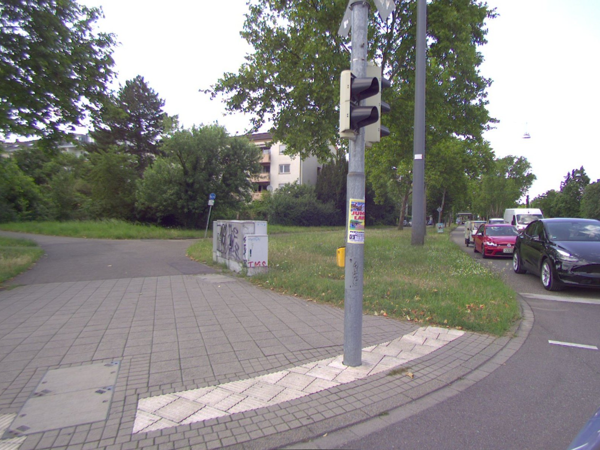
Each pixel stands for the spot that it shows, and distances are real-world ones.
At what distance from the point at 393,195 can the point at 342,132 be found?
36628 millimetres

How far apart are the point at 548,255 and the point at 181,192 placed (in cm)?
2516

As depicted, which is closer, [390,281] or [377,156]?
[390,281]

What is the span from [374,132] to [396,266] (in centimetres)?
749

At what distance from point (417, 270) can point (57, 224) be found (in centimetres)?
2891

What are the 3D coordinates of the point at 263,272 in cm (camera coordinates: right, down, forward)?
(-96, 122, 993)

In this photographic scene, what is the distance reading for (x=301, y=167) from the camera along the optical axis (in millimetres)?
52522

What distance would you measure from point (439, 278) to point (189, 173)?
2492cm

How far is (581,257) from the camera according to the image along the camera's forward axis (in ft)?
24.7

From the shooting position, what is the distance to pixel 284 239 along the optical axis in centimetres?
2024

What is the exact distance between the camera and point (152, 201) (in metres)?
29.5

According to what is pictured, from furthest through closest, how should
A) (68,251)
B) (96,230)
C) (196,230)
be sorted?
(196,230)
(96,230)
(68,251)

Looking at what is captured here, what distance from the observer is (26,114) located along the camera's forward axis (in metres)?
12.2

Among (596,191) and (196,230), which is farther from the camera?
(596,191)

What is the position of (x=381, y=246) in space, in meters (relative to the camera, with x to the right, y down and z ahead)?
(3.74, 0.95, 16.97)

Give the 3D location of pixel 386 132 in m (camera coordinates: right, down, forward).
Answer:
(0.96, -1.00, 4.11)

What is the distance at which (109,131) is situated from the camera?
4078cm

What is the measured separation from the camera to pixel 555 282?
793 cm

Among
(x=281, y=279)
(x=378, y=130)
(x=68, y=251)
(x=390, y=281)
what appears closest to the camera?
(x=378, y=130)

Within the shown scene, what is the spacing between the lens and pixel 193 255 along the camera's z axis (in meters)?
14.0

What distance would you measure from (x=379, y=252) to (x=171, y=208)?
1905cm

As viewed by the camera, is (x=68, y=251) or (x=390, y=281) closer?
(x=390, y=281)

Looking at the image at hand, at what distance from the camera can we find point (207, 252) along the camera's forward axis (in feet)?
47.9
